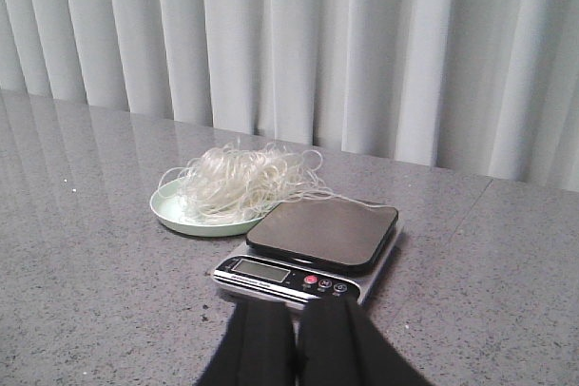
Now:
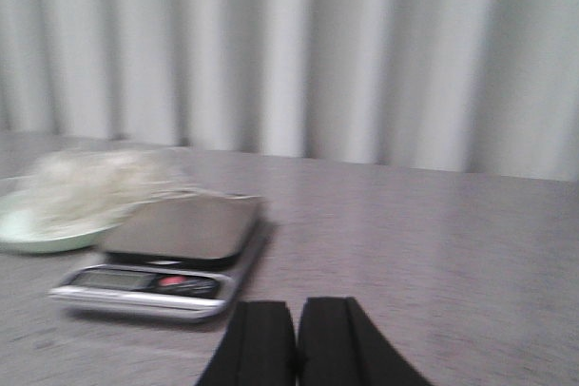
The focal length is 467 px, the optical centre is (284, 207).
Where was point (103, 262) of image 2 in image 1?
[250, 253]
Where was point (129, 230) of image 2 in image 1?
[275, 227]
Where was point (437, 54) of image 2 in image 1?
out of view
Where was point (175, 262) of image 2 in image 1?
[314, 263]
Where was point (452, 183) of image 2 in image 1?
out of view
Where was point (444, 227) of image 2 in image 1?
out of view
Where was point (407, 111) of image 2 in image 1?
[558, 128]
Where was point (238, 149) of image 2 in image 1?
[369, 153]
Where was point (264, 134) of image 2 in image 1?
[397, 140]
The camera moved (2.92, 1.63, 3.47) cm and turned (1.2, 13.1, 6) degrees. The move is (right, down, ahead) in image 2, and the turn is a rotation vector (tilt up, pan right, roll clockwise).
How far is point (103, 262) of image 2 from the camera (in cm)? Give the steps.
In image 1: (250, 253)
Lens distortion: small
Corrected for the turn = (250, 253) rotated by (-1.2, -13.1, -6) degrees = (145, 274)
Disparity in x = 145 - 103 = 42 px
Pixels from centre = 145 - 284 = -139 px
Depth = (focal length × move right - pixels from centre × move ahead) / disparity = (467 × 2.92 - (-139) × 3.47) / 42 = (1363.64 - (-482.33)) / 42 = 1845.97 / 42 = 44.0 cm
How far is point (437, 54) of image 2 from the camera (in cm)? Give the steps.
In image 1: out of view, so can't triangulate
Depth by eye ≈ 67.5 cm
